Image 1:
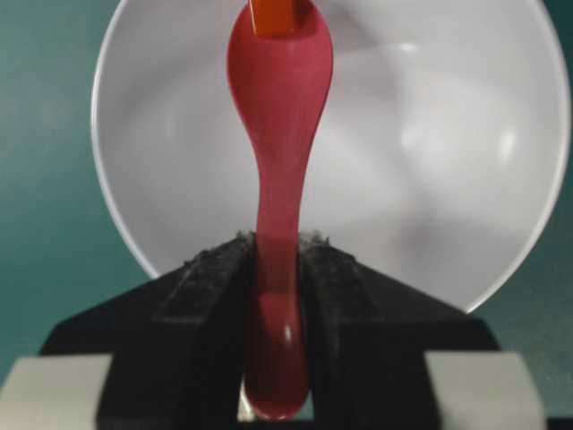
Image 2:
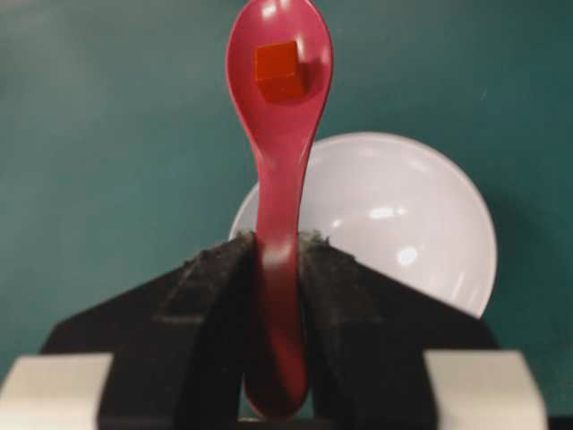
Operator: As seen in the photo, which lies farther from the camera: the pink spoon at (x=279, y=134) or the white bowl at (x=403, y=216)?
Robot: The white bowl
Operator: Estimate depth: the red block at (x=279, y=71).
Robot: 163 mm
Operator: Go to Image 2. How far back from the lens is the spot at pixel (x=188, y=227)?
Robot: 450 mm
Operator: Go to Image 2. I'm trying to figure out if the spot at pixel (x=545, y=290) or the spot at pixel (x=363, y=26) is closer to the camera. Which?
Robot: The spot at pixel (x=545, y=290)
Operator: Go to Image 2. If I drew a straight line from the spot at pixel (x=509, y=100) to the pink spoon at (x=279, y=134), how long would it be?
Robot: 308 mm
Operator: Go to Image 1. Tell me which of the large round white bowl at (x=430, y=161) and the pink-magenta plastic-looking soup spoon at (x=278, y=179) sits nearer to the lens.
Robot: The pink-magenta plastic-looking soup spoon
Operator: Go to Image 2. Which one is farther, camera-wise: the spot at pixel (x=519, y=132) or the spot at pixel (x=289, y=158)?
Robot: The spot at pixel (x=519, y=132)
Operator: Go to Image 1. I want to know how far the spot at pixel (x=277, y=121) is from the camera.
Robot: 165 mm
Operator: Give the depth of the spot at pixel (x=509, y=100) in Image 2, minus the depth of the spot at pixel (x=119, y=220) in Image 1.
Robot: 219 mm
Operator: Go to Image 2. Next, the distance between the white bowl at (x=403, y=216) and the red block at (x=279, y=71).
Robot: 233 mm
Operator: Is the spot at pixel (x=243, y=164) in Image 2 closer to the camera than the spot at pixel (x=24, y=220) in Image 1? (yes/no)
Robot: No
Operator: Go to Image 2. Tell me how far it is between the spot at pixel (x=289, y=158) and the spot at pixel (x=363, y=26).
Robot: 364 mm
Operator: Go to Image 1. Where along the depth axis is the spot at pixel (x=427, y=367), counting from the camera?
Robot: 74 mm
